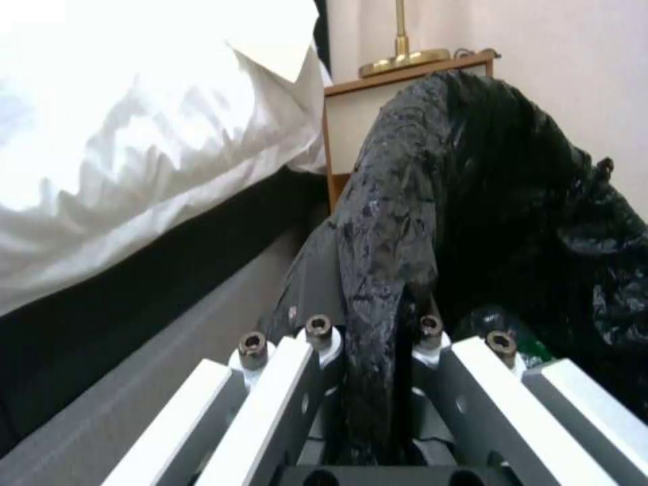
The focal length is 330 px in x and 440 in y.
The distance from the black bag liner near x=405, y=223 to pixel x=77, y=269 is 376 mm.
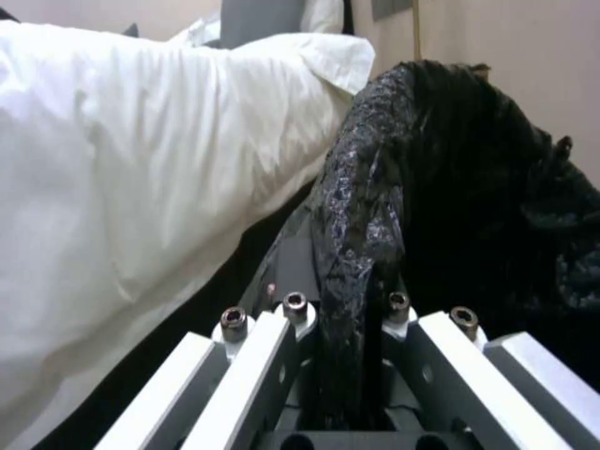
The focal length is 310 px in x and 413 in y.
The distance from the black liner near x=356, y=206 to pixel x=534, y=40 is 1383 mm.
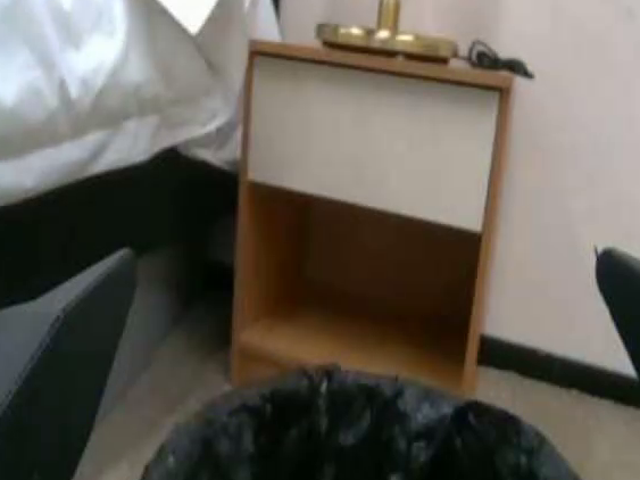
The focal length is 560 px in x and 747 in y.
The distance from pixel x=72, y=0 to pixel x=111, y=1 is 54 mm.
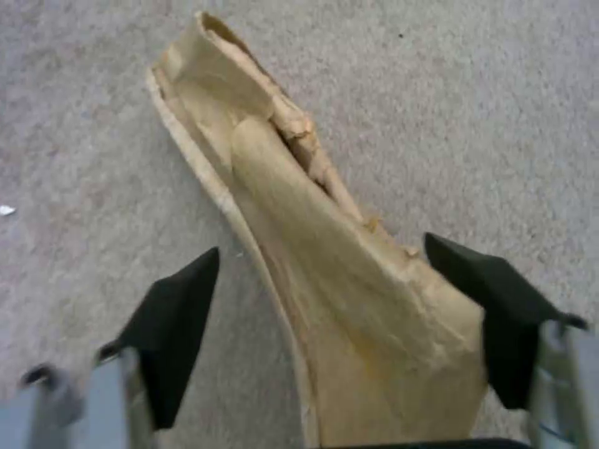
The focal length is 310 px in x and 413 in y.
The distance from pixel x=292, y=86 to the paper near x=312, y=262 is 107 mm.
